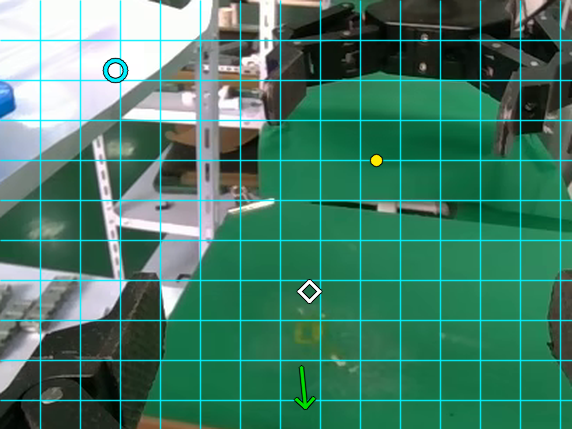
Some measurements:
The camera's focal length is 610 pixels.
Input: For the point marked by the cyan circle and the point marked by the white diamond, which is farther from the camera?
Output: The point marked by the white diamond
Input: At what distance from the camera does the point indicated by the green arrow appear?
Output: Approx. 59.0 centimetres
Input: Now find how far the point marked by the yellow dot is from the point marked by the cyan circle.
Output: Approx. 91.1 centimetres
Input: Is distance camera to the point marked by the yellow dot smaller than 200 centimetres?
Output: Yes
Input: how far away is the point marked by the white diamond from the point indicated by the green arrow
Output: Approx. 18.8 centimetres
